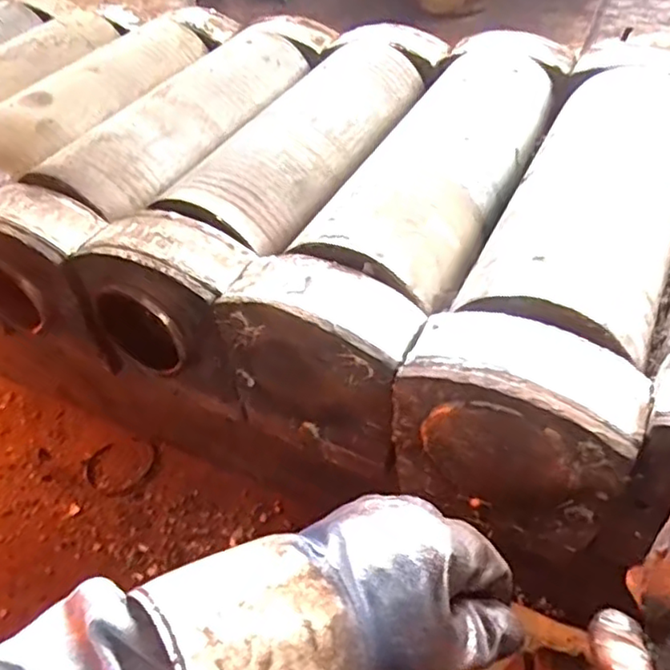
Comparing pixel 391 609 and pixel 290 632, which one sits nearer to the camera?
pixel 290 632

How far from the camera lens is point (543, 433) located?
40.6cm

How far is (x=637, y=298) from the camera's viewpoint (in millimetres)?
488

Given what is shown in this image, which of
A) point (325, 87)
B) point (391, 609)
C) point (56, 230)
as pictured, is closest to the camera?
point (391, 609)

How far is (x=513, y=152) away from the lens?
67.3 centimetres

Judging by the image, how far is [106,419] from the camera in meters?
1.000

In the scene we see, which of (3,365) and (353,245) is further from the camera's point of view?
(3,365)

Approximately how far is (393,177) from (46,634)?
44.5 cm

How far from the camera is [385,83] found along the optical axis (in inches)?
30.13

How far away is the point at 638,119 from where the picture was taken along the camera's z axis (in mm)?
670

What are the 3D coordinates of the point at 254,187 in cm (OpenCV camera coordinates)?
(-7.5, -13.8, 59.6)

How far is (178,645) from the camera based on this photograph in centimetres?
25.4

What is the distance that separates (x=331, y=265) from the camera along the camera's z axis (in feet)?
1.669

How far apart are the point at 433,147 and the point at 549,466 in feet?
1.094

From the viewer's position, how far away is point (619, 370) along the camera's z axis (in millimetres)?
428

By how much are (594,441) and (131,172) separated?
0.500m

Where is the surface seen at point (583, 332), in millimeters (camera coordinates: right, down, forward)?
(171, -2, 439)

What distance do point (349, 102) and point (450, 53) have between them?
19.4 centimetres

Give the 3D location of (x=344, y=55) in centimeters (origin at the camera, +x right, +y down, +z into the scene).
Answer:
(1.1, -34.7, 79.5)

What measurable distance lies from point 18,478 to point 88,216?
53.5 centimetres

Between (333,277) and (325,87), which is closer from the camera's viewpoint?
(333,277)

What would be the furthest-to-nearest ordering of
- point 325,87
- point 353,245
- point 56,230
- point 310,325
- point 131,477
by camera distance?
point 131,477 > point 325,87 > point 56,230 > point 353,245 > point 310,325

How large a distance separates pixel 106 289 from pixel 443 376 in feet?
0.988
